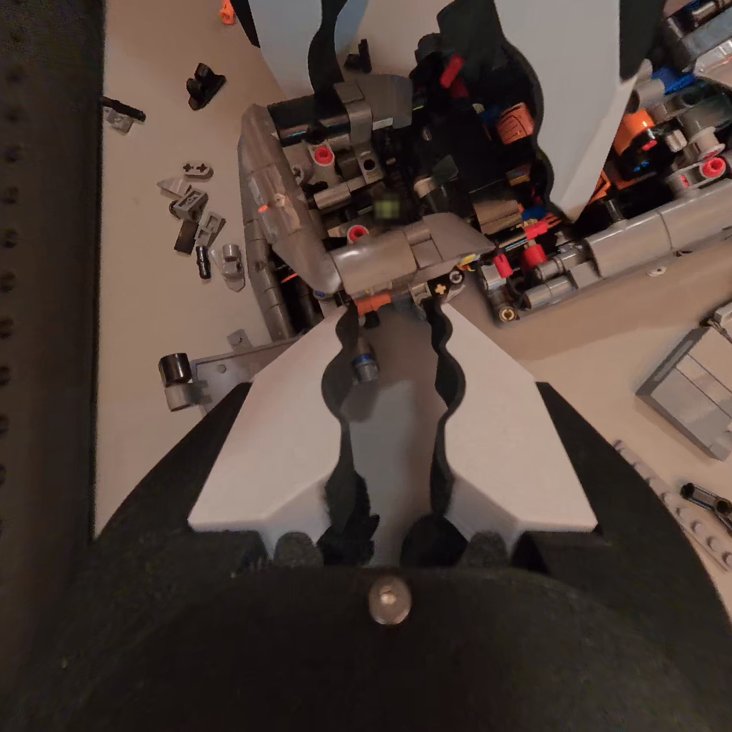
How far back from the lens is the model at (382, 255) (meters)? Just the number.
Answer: 0.111
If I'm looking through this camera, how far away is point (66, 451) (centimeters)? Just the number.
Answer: 18.4
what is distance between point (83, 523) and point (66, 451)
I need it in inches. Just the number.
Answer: 1.3
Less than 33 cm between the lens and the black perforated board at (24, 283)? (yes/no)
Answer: yes
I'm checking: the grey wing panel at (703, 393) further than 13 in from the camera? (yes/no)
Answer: no
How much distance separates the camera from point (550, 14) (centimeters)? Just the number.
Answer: 7.3
